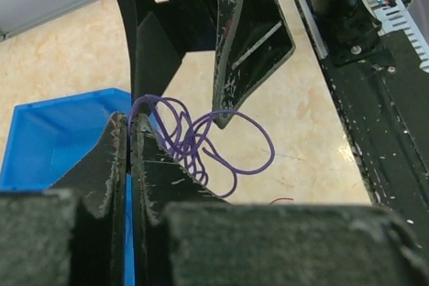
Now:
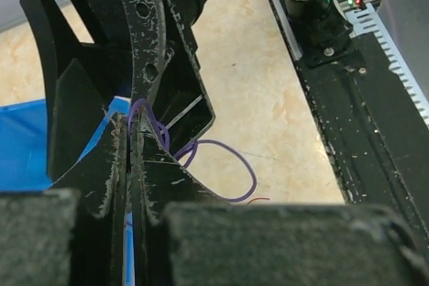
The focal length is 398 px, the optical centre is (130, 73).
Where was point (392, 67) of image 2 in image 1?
[424, 66]
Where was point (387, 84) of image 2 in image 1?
[418, 83]
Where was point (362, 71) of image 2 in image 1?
[391, 69]
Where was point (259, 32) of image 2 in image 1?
hidden
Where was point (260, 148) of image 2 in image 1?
[284, 148]
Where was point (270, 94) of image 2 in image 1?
[295, 93]
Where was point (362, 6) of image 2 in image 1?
[392, 3]
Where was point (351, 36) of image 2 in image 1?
[380, 33]
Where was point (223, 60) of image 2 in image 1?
hidden
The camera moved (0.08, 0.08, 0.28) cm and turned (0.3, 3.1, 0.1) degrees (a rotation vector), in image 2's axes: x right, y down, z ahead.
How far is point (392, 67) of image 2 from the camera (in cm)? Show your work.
In image 1: (424, 66)
Lens distortion: too large to triangulate
Estimated depth ≈ 54.0 cm
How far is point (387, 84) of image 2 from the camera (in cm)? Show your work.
In image 1: (418, 83)
Lens distortion: too large to triangulate
Estimated depth ≈ 53.2 cm
